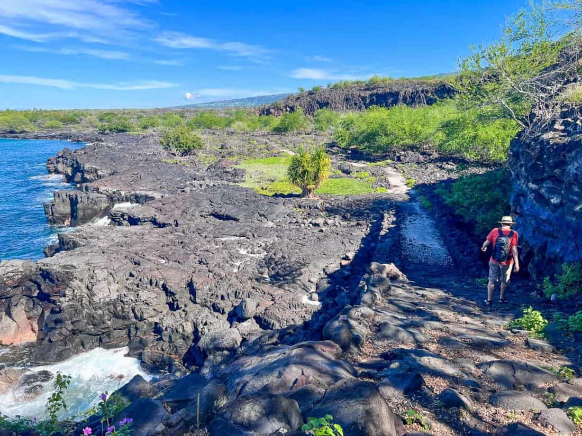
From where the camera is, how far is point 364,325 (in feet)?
23.2

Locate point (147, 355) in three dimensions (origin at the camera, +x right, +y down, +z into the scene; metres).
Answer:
(-4.78, 4.59, 12.44)

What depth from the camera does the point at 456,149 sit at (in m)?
32.1

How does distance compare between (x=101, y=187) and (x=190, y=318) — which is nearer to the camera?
(x=190, y=318)

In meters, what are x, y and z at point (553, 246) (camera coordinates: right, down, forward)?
(6.34, 0.68, 9.01)

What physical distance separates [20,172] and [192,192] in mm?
34158

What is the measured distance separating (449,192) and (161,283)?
17.6 meters

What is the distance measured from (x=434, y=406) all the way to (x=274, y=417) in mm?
1909

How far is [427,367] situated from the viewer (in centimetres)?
517

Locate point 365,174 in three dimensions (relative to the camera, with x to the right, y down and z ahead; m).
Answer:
(7.33, -4.33, 36.72)

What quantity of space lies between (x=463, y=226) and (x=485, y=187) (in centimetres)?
204

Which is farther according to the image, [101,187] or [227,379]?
[101,187]

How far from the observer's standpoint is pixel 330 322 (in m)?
7.53

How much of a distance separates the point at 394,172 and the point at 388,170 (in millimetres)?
752

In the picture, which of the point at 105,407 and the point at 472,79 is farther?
the point at 472,79

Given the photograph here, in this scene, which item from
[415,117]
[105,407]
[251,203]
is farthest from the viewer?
[415,117]

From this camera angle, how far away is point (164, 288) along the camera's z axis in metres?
15.1

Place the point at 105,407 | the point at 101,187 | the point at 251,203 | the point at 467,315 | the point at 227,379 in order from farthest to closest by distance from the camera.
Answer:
the point at 101,187 → the point at 251,203 → the point at 467,315 → the point at 227,379 → the point at 105,407

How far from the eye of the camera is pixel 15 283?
14.7m

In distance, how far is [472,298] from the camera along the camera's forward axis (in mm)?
9000

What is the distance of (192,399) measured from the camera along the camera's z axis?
5070 mm

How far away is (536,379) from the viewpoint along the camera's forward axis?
15.7 ft

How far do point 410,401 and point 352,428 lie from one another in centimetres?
130
